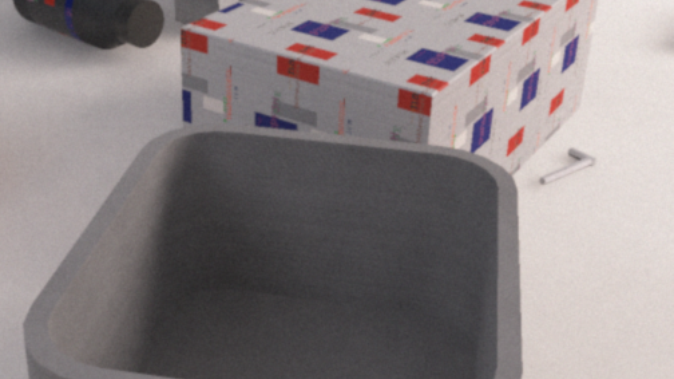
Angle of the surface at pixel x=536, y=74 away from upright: 0°
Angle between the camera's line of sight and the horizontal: 29°
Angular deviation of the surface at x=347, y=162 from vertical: 0°
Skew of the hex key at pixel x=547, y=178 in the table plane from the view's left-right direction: 39°
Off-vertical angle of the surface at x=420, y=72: 90°
